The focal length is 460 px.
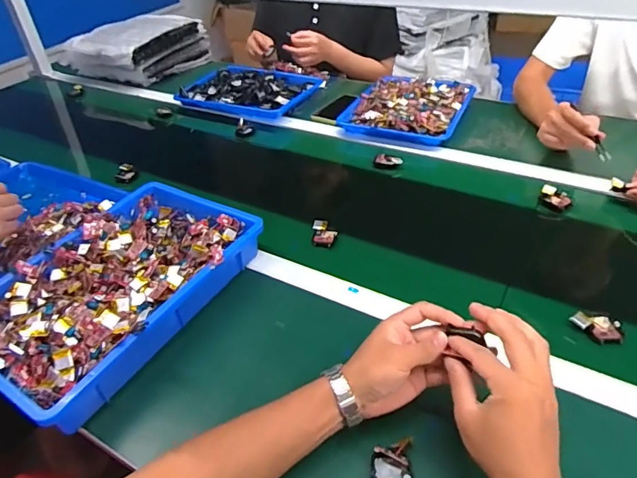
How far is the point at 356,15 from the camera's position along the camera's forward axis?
128.3cm

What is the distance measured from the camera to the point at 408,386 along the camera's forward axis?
0.450 m

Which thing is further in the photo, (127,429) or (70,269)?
(70,269)

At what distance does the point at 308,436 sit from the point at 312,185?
3.888ft

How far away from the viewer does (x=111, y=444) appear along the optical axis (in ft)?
1.662

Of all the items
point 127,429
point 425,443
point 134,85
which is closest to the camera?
point 425,443

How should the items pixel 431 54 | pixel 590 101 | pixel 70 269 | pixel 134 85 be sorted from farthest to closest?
pixel 431 54, pixel 134 85, pixel 590 101, pixel 70 269

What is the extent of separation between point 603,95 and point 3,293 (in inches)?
46.27

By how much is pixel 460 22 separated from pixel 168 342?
5.183ft

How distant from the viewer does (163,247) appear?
642 mm

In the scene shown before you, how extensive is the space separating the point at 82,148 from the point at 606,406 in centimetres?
171.6

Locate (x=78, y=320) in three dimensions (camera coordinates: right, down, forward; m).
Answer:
(-0.287, 0.097, 0.538)

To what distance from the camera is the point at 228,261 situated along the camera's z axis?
0.621m

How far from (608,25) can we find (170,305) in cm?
102.0

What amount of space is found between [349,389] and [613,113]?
93.2 centimetres

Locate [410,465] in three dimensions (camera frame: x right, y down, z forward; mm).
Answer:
(88, 217, 444)

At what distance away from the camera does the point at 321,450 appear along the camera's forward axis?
455mm

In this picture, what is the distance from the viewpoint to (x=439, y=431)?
46.0 centimetres

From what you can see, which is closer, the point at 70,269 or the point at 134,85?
the point at 70,269

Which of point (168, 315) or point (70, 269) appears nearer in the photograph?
point (168, 315)

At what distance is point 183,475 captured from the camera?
382 millimetres

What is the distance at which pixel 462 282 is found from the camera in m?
0.679

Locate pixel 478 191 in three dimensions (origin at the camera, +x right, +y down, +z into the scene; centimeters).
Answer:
(31.2, -9.4, 91.0)
